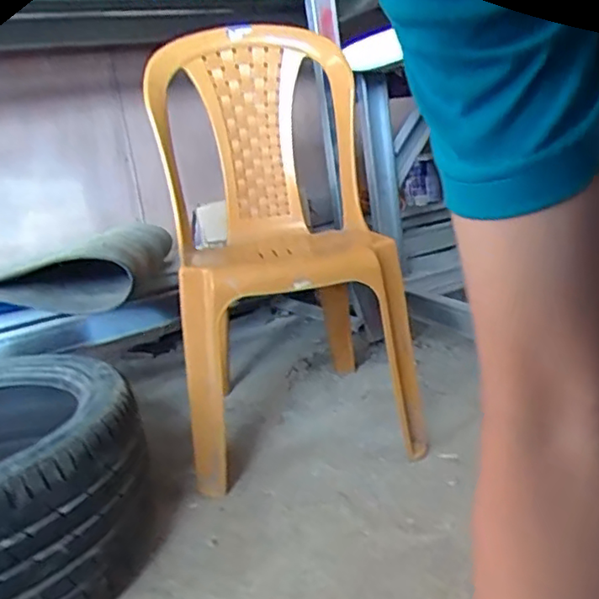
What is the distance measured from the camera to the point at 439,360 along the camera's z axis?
1606 millimetres

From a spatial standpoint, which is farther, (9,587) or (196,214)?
(196,214)

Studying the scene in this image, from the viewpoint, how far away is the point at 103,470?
0.870 meters

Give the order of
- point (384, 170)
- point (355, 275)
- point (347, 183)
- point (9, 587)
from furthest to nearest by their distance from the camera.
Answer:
point (384, 170), point (347, 183), point (355, 275), point (9, 587)

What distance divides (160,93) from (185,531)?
81.0 cm

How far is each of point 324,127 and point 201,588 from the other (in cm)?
111.0

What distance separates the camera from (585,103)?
0.236 m

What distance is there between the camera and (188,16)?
5.441 feet

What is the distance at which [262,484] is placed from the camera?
117.2 centimetres

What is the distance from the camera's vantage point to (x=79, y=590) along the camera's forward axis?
84.8 centimetres

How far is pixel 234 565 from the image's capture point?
955 millimetres

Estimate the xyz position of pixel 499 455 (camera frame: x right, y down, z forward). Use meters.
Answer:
(0.091, 0.071, 0.282)

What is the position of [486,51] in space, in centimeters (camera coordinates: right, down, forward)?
(7.0, -9.3, 23.2)

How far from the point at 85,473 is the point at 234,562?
0.936 ft

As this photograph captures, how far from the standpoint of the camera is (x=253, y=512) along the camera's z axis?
1086 mm

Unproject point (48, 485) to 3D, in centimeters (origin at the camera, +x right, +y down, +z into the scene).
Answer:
(-32.4, 24.0, 80.0)

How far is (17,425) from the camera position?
1243 mm

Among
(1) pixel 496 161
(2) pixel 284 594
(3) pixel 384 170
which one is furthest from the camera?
(3) pixel 384 170

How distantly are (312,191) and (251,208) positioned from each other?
0.346m

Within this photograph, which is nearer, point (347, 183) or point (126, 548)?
point (126, 548)

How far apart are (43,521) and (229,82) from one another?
911 millimetres

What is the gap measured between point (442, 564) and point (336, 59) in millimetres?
953

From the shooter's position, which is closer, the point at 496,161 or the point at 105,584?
the point at 496,161
